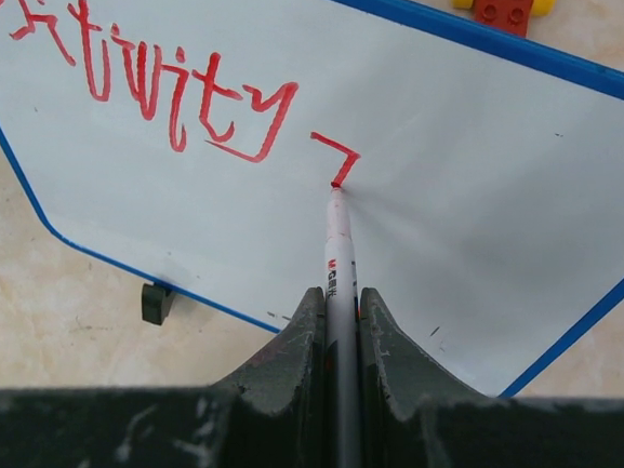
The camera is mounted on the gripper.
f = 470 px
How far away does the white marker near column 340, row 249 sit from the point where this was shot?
~0.154 m.
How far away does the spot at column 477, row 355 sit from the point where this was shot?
~0.225 m.
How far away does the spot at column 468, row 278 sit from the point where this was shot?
~0.193 m.
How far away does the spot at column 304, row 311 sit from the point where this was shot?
~0.118 m.
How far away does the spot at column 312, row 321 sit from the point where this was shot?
~0.110 m.
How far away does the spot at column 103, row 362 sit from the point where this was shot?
~0.341 m.
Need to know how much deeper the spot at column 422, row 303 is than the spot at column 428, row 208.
~0.041 m.
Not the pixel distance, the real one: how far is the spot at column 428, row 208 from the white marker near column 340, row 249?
~0.044 m.
